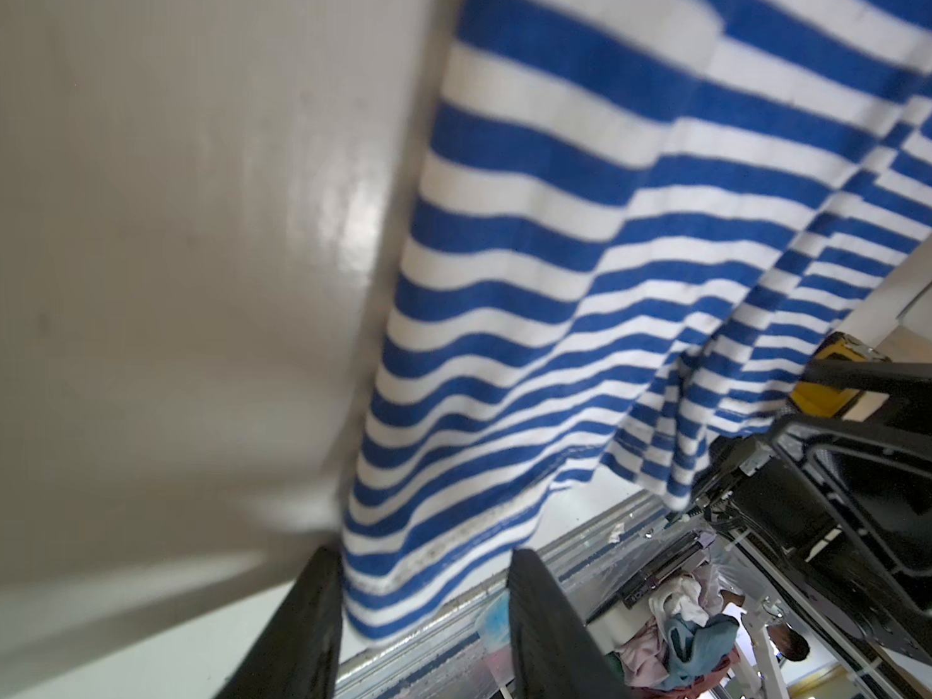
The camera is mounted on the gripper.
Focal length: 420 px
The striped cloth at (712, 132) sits 9.5 centimeters from the gripper's fingertips.
